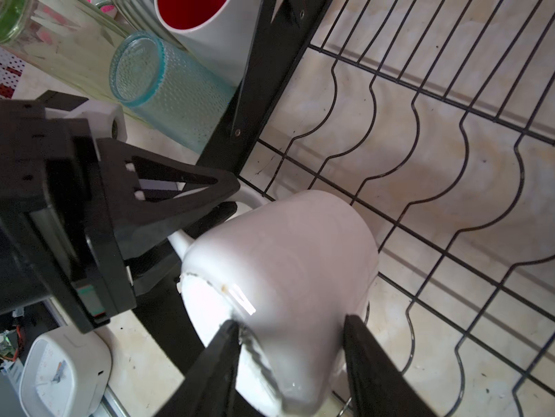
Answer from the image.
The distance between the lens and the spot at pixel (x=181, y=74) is 18cm.
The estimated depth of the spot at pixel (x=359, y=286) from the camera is 11cm.
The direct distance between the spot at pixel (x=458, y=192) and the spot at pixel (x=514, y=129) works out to 5cm.
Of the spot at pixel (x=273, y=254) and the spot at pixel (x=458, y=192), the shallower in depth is the spot at pixel (x=273, y=254).
